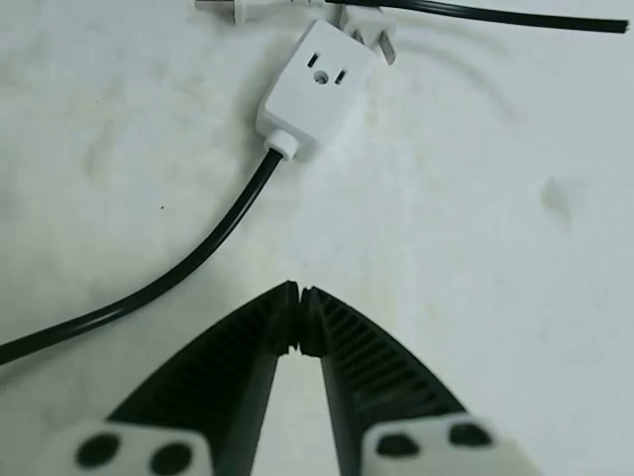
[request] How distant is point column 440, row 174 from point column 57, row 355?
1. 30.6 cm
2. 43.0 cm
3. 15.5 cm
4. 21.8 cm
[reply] 3.
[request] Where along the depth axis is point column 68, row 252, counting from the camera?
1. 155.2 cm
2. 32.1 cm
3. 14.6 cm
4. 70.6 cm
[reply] 3.
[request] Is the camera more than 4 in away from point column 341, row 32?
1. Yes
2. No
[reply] 1.
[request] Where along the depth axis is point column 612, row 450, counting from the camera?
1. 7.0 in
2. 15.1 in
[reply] 1.
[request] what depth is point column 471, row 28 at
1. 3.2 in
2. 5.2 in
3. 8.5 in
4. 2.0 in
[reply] 3.
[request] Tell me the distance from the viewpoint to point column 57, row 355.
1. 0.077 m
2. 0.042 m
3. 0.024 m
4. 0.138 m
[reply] 4.
